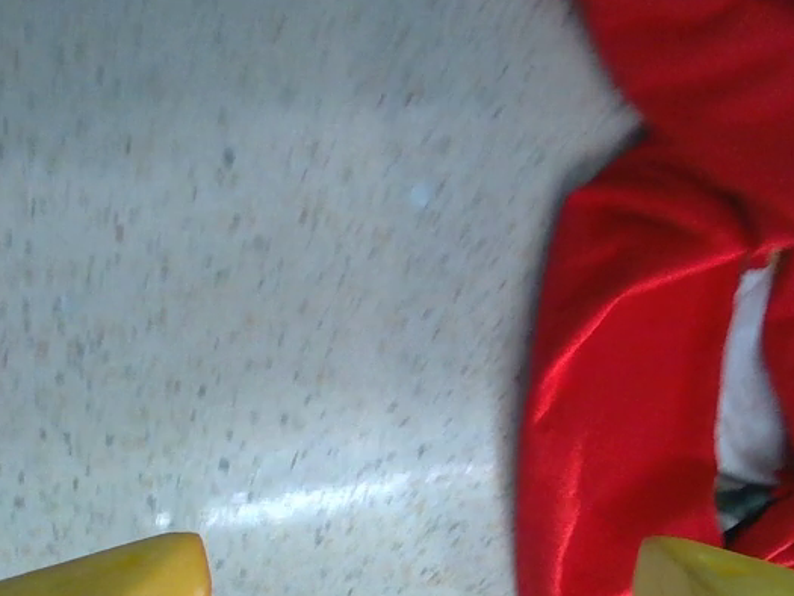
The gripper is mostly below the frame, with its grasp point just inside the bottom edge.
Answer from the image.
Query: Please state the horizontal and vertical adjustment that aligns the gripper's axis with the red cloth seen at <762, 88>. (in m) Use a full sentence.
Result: The in-plane displacement from the gripper axis to the red cloth seen at <762, 88> amounts to 0.107 meters right and 0.063 meters up.
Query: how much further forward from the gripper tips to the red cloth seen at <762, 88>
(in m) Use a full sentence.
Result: The remaining forward travel before the fingers are even with the red cloth seen at <762, 88> is 0.136 meters.
